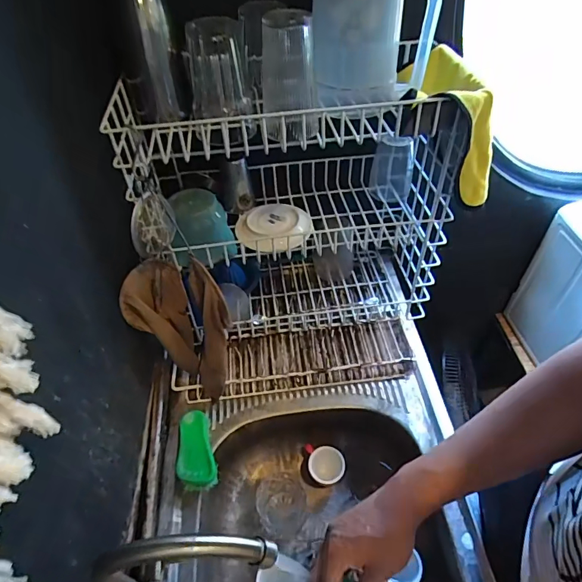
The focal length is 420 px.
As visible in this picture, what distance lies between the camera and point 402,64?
27.37 inches

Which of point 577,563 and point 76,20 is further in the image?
point 76,20

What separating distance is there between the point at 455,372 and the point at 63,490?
1.038 metres

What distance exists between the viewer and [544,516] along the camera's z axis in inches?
14.25

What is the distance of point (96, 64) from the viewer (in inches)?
24.13

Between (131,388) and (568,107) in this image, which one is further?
(568,107)

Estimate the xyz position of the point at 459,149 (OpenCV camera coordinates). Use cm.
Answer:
(24.9, -20.8, 62.8)

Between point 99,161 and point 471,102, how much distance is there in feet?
1.921

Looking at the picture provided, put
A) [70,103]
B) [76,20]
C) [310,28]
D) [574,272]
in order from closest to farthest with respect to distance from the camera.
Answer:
1. [310,28]
2. [76,20]
3. [70,103]
4. [574,272]

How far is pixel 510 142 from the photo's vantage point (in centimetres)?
120.6

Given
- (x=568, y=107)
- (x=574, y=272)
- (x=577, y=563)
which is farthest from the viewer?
(x=568, y=107)

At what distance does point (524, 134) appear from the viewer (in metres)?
1.199

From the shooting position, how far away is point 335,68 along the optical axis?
698mm

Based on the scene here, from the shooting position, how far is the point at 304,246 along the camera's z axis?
712 mm

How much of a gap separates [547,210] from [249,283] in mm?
714

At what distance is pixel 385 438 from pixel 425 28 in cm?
65.2

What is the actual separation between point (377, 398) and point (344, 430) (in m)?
0.083

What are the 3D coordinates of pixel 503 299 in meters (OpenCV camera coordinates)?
(0.611, 0.024, 1.221)

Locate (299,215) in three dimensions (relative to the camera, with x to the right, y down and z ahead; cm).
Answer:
(1.6, -13.2, 75.0)

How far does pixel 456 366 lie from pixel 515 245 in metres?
0.355

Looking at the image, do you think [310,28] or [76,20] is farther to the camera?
[76,20]

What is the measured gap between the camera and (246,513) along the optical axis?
748mm

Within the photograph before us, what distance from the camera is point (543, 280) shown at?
1.055m
